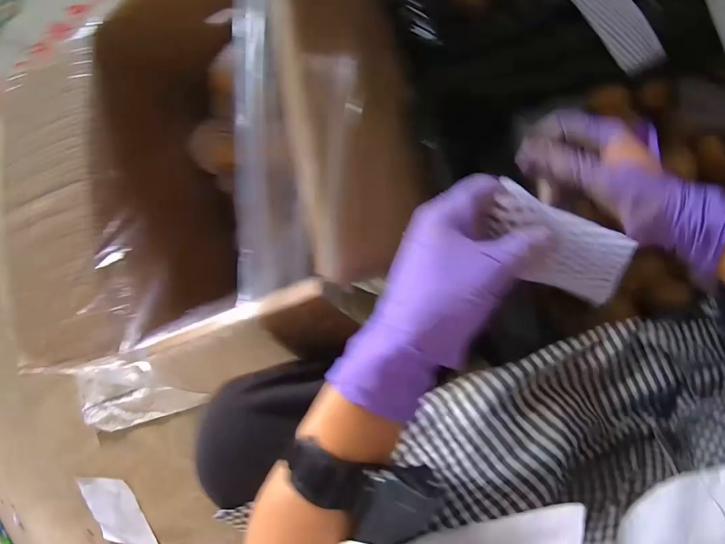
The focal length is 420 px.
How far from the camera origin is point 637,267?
428mm

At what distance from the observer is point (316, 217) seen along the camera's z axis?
0.325 m

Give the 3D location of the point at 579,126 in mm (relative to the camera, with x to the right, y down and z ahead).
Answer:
(149, -106, 250)

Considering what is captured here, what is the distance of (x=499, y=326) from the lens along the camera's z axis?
335 millimetres

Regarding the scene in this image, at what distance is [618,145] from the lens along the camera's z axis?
0.230 m

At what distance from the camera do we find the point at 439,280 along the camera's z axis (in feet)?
0.704

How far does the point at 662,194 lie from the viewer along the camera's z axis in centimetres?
21.0

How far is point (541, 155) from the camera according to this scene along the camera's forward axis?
0.271 m

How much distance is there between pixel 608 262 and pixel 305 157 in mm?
239

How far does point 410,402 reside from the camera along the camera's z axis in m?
0.232

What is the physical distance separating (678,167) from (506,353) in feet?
1.070

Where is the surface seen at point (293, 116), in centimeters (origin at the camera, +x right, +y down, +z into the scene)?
(-5.9, -12.9, 32.5)

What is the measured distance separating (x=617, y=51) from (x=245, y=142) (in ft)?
1.126

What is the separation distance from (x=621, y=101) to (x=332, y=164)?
36.5 centimetres

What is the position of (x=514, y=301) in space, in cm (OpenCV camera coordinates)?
(12.6, 2.4, 32.8)

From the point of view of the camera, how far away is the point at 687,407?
278 millimetres
